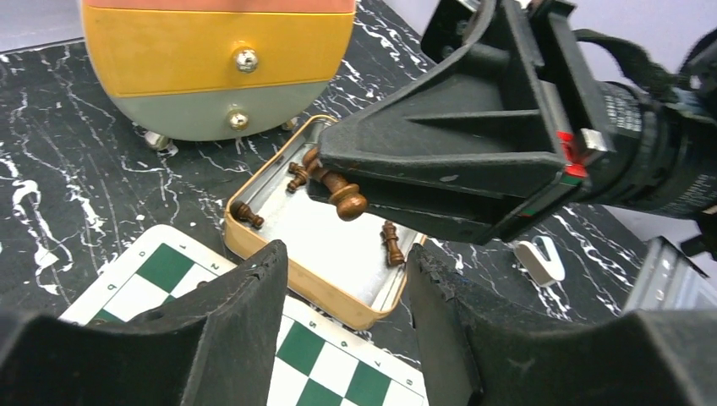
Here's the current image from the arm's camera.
How far forward must the end effector still travel before its fingertips draw level with the tan-rimmed metal tray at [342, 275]? Round it. Spell it out.
Answer: Eleven centimetres.
Which direction, left or right, aligns the end effector with the board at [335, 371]?
Answer: Left.
